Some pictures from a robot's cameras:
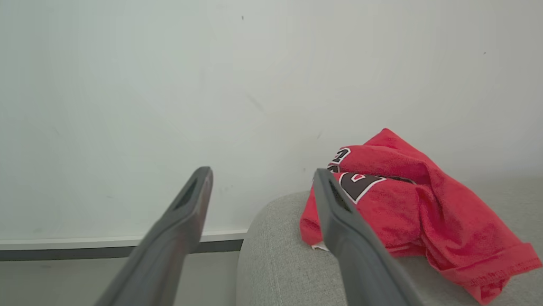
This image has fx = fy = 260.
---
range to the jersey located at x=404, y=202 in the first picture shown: 23.8 centimeters
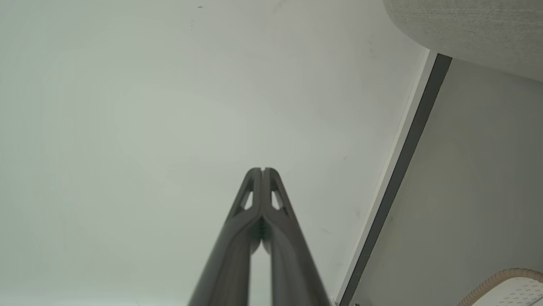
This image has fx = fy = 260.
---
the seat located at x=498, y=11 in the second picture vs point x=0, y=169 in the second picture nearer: the seat located at x=498, y=11 in the second picture
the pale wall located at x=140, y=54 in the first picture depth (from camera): 50.2 centimeters
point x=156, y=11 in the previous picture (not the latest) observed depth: 47.6 centimeters
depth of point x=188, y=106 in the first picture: 55.6 centimeters
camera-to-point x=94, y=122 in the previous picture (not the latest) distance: 54.2 centimeters
